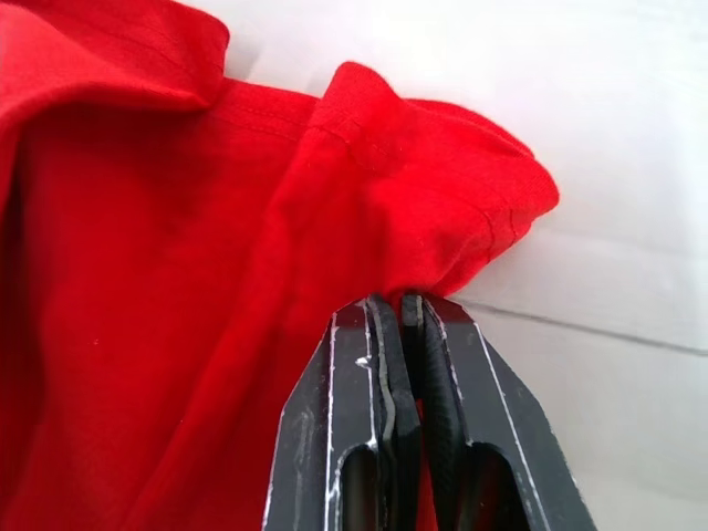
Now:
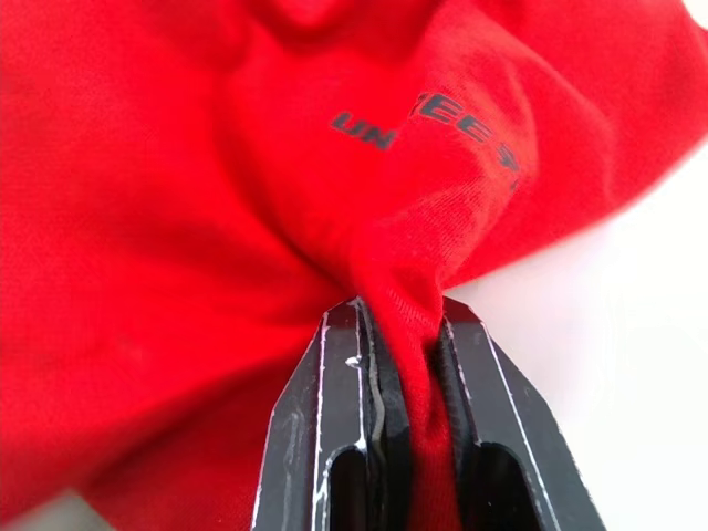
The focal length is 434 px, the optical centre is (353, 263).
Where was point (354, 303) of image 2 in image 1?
on the gripper
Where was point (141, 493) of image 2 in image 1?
out of view
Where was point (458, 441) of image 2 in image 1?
on the gripper
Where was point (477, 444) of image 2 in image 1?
on the gripper
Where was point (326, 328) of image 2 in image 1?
on the gripper
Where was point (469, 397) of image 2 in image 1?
on the gripper
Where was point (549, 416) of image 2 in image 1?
on the gripper
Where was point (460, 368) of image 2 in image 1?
on the gripper
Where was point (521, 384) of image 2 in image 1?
on the gripper
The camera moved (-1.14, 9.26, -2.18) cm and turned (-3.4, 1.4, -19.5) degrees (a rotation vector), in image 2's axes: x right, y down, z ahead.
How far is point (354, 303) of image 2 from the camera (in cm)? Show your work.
Match in image 1: it moves with the camera, so can't triangulate
Estimated depth ≈ 7.9 cm
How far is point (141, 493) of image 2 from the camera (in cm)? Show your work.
Match in image 1: out of view, so can't triangulate
Estimated depth ≈ 8.2 cm
